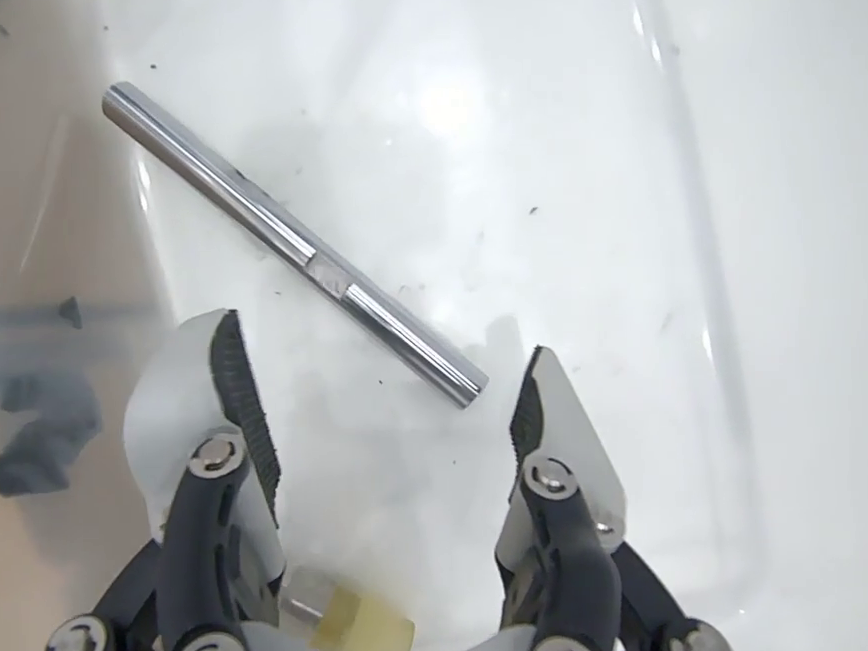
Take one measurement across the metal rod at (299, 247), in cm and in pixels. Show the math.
Actual size: about 16.1 cm
Endpoints: (108, 89), (478, 395)
Size in the image = sqrt((478 - 108)^2 + (395 - 89)^2) = 480 px
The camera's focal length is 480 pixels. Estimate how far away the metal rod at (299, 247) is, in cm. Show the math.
Distance = focal length * actual size / size in the image = 480 * 16.1 / 480 = 16.1 cm
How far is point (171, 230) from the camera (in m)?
0.16
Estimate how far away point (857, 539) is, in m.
0.15
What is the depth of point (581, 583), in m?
0.07
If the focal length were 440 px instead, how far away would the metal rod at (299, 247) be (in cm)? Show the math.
Distance = focal length * actual size / size in the image = 440 * 16.1 / 480 = 14.8 cm
